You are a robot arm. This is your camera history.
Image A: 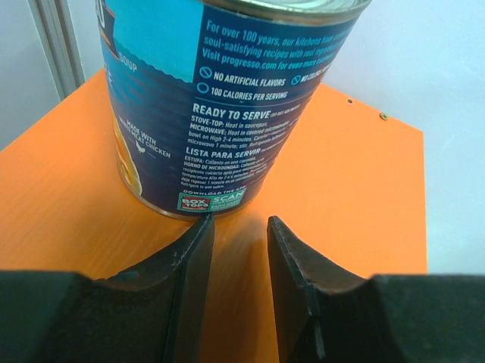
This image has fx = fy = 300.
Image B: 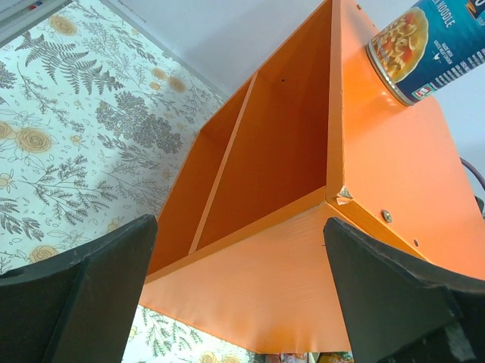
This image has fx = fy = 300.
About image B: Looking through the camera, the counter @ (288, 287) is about twenty-four centimetres away.
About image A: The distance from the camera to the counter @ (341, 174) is twenty centimetres.
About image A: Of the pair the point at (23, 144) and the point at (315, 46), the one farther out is the point at (23, 144).
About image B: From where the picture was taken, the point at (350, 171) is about sixteen centimetres away.
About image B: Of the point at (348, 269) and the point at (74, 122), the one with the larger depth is the point at (74, 122).
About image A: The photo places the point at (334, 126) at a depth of twenty-two centimetres.
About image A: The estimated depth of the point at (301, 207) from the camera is eighteen centimetres.
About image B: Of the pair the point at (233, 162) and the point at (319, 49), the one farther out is the point at (319, 49).
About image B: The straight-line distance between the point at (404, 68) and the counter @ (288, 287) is twenty-three centimetres.
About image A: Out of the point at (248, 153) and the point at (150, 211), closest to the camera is the point at (248, 153).
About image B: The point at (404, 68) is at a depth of twenty-seven centimetres.
